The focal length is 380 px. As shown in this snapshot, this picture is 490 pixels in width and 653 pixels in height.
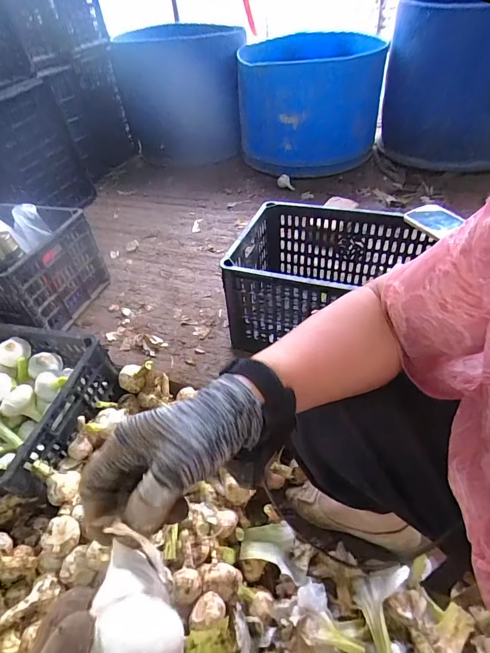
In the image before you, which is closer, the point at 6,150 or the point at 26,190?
the point at 6,150

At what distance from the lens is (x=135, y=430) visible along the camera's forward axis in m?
0.246

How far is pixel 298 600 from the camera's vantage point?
58.7 cm

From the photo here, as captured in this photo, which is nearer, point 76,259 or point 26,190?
point 76,259

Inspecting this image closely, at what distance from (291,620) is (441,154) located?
143.0 centimetres

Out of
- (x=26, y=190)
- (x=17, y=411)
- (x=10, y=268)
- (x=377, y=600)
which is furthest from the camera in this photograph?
(x=26, y=190)

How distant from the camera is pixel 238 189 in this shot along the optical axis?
138.7 centimetres

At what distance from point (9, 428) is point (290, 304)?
603mm

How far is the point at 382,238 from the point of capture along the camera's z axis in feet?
2.797

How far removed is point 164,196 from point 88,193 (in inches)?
12.29

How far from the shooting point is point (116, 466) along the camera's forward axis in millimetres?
246

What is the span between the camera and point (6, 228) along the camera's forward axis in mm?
1023

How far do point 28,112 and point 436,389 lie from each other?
4.589ft

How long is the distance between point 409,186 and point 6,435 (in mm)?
1377

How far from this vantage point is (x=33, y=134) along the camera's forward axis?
1232mm

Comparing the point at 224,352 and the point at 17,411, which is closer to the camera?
the point at 17,411

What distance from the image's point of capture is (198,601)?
1.705ft

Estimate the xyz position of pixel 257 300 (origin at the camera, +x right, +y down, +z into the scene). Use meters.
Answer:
(0.025, -0.053, 0.762)

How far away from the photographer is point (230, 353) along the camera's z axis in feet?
2.823

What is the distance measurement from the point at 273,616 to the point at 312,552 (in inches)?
4.32

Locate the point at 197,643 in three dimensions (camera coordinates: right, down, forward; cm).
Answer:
(-5.9, 39.4, 46.7)

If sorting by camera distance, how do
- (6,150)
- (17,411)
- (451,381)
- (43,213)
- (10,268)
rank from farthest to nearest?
(6,150)
(43,213)
(10,268)
(17,411)
(451,381)

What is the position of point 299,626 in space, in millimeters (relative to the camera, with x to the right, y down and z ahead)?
(81, 448, 560)
